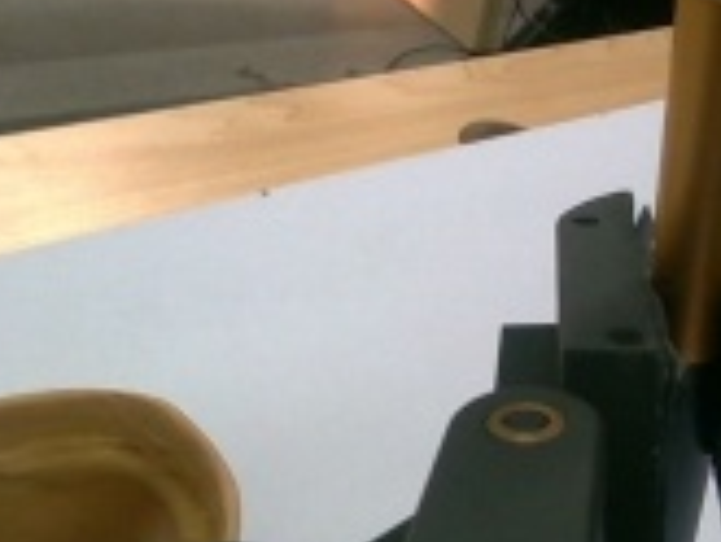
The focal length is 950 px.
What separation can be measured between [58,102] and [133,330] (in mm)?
1468

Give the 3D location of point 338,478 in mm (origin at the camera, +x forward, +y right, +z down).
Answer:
(299, -5, 63)

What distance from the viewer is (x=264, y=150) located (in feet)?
1.54

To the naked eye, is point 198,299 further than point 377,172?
No

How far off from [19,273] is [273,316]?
8.5cm

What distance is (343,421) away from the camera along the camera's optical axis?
1.043 feet

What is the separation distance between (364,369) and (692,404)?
248 millimetres

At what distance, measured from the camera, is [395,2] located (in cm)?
218.3

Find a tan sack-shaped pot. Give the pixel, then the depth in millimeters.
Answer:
(67, 478), 225 millimeters

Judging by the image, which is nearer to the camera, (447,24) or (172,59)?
(172,59)

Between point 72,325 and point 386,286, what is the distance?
4.26 inches

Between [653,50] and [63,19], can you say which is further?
[63,19]

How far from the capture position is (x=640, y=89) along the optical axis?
567mm

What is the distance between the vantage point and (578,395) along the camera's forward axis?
80mm

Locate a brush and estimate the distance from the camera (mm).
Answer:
(714, 133), 82 mm

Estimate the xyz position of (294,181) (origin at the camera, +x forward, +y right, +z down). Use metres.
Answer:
(0.453, -0.028, -0.041)

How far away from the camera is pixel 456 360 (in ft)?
1.13

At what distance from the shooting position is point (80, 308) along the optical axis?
1.138 feet

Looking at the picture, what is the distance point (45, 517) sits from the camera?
0.23m
